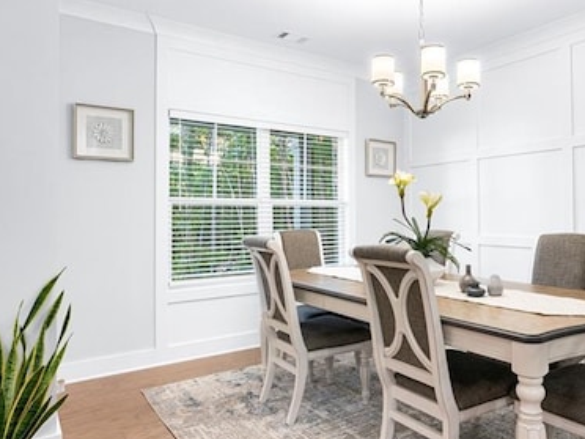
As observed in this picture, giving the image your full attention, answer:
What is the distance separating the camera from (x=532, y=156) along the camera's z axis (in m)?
3.73

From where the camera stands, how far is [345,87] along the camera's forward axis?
15.4 feet

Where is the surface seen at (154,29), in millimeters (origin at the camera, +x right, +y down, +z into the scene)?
(-1033, -1478, 3804)

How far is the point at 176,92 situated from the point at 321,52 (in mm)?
1398

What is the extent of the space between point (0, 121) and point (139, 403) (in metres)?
1.78

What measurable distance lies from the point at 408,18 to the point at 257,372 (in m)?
2.92

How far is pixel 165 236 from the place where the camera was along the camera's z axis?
3.90m

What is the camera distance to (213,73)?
406cm

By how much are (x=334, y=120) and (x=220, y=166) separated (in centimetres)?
126

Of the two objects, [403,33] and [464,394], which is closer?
[464,394]

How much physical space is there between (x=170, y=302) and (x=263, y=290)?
1.25 metres

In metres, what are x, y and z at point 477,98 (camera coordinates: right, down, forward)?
(1.78, -1.17, 4.23)

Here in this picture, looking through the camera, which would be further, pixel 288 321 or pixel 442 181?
pixel 442 181

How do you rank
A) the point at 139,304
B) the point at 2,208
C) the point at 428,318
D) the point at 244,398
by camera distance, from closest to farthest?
the point at 428,318 < the point at 2,208 < the point at 244,398 < the point at 139,304

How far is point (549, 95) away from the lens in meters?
3.57

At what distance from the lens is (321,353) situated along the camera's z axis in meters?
2.65

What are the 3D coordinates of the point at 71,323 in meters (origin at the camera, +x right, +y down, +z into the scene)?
(-1.50, 0.72, 3.50)

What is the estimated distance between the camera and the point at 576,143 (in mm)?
3358

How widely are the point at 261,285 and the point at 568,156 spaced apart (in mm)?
2594

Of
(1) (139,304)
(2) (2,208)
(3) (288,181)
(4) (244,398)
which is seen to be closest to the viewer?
(2) (2,208)

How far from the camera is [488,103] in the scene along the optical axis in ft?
13.5

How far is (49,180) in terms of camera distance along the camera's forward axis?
2.36 metres

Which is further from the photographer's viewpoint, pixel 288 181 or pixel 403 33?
pixel 288 181
